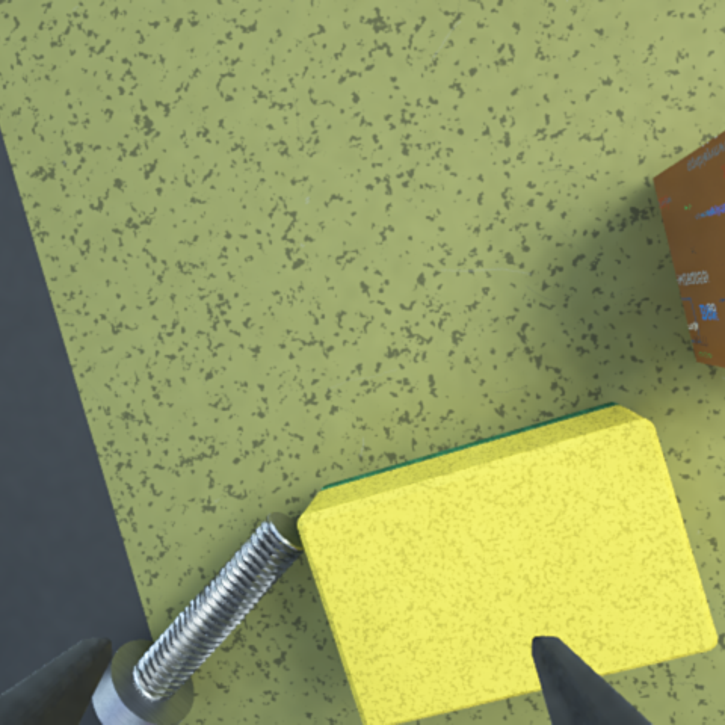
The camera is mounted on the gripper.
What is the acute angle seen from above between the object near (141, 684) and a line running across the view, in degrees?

49

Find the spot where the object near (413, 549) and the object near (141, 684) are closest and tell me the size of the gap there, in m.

0.005

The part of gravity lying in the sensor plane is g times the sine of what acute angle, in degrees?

10

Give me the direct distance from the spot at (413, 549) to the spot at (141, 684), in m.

0.100

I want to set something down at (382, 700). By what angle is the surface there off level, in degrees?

0

